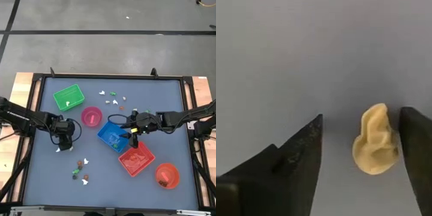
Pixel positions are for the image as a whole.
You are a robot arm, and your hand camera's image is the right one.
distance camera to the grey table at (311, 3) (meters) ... 0.10
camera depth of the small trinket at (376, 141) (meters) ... 0.10
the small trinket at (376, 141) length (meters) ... 0.02
